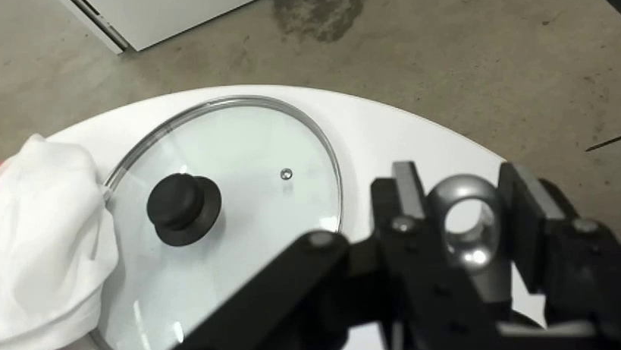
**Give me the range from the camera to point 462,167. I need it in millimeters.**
416

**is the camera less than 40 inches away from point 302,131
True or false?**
True.

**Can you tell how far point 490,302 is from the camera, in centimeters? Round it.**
15

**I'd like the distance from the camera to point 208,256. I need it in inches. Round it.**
19

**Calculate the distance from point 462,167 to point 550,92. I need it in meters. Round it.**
0.98

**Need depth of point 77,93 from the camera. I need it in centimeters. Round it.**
202

